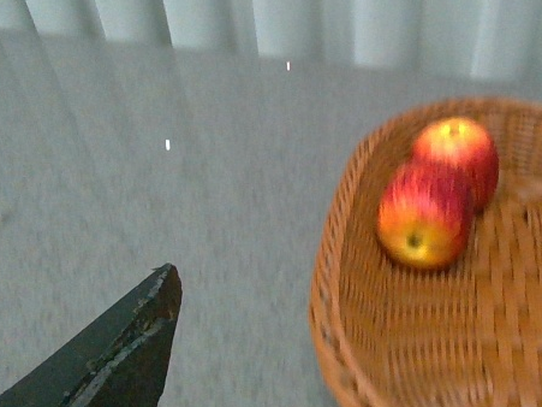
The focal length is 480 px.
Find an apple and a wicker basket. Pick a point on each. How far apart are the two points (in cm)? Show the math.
Apple: pixel (424, 205), depth ≈ 30.2 cm
Wicker basket: pixel (463, 357), depth ≈ 28.0 cm
Gap across the image ≈ 8.9 cm
Depth gap = 30.2 - 28.0 = 2.2 cm
Straight-line distance = √(gap across the image² + depth gap²) = √(8.9² + 2.2²) = 9.2 cm
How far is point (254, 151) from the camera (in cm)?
49.4
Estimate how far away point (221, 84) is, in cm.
63.3
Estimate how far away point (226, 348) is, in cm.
30.6
